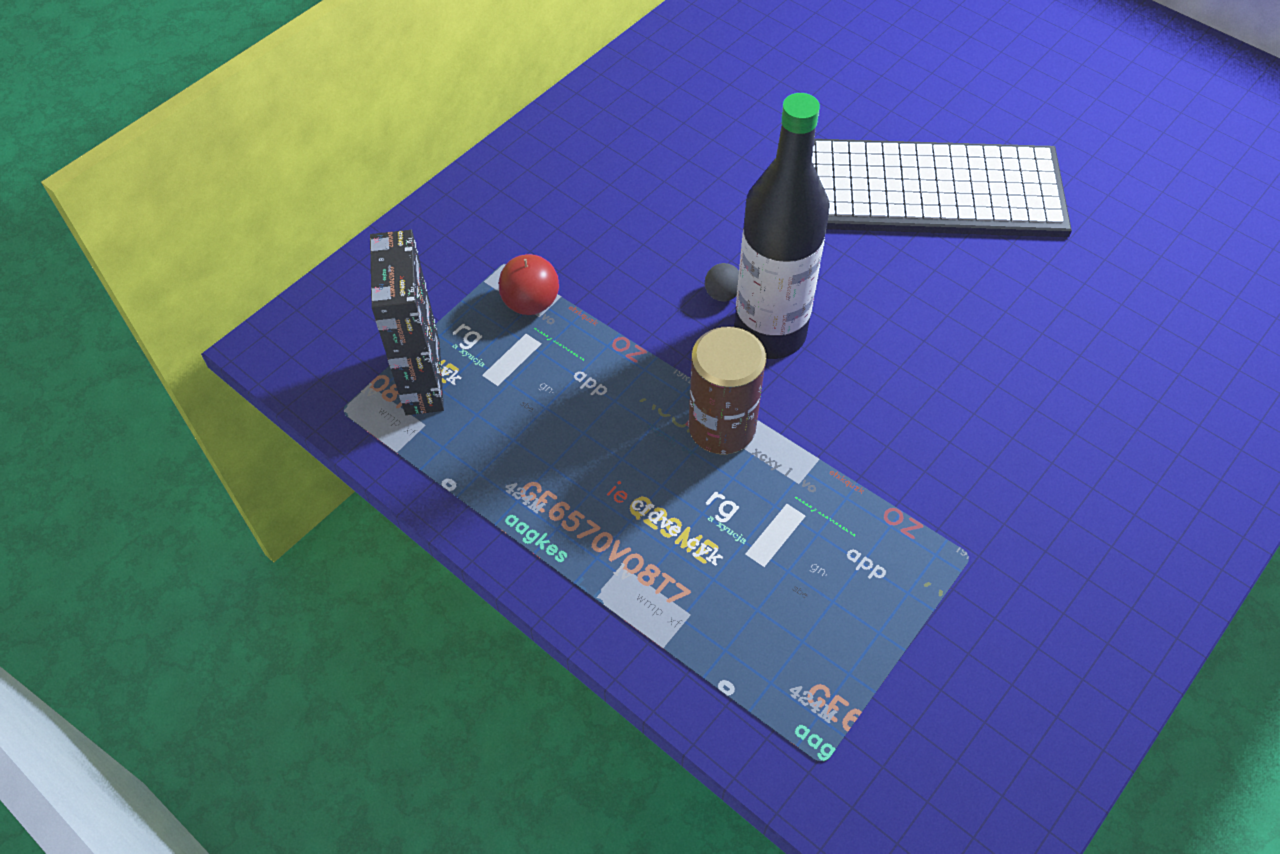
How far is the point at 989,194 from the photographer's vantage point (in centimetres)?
131.1

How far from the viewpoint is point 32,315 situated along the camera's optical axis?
2.068 m

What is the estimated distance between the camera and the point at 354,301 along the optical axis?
1253mm

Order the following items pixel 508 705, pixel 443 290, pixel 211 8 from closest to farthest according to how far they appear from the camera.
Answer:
pixel 443 290 → pixel 508 705 → pixel 211 8

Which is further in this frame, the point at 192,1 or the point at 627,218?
the point at 192,1

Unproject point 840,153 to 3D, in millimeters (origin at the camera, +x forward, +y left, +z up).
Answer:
(1347, -228, 311)

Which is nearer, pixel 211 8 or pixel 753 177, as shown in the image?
pixel 753 177

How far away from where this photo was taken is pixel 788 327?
116.7 centimetres

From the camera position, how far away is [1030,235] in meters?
1.293

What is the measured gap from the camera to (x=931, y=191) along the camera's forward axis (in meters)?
1.310

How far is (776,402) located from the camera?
117.9 centimetres

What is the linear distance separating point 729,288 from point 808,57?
0.408m

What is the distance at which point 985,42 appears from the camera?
1.470m

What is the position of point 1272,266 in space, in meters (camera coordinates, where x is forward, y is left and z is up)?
(1.270, -0.678, 0.172)

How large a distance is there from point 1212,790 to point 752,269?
1050mm

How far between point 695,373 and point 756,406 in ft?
0.245

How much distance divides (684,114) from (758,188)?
38.9cm
